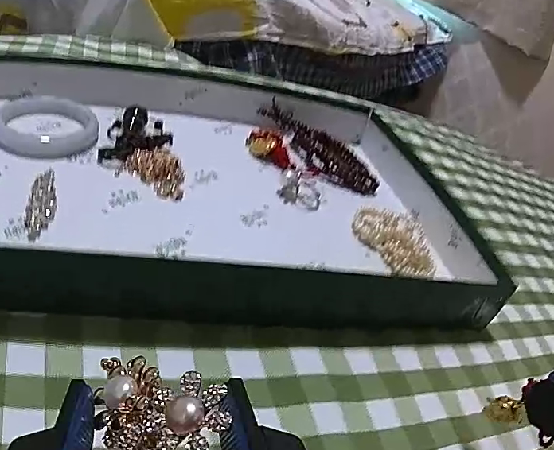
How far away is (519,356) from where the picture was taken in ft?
0.877

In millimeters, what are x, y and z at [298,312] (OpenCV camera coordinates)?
(10, 38, 214)

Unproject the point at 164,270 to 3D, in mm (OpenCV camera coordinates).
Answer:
(-41, 17, 176)

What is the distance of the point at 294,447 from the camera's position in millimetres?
93

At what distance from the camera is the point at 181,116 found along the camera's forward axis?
1.162 ft

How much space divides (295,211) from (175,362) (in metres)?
0.142

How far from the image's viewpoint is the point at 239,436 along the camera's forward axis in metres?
0.099

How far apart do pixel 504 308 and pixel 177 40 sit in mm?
471

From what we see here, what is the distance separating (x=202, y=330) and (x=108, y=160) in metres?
0.132

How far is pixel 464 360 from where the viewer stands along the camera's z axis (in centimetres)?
24.5

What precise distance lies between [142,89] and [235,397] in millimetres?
280

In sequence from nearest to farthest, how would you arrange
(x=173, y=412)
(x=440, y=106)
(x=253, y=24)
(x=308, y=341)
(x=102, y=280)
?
1. (x=173, y=412)
2. (x=102, y=280)
3. (x=308, y=341)
4. (x=253, y=24)
5. (x=440, y=106)

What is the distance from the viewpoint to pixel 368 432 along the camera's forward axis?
0.611ft

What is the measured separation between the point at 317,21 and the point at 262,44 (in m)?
0.197

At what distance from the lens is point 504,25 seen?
1.465 meters

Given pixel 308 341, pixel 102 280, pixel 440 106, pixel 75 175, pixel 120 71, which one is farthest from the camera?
pixel 440 106

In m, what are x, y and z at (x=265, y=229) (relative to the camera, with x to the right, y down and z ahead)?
(-0.006, 0.002, 0.273)

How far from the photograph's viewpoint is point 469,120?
67.30 inches

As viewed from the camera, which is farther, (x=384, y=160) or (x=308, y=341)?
(x=384, y=160)

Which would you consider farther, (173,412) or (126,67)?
(126,67)

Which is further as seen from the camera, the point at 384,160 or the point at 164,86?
the point at 384,160

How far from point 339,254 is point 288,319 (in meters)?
0.075

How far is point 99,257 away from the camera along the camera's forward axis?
0.163m
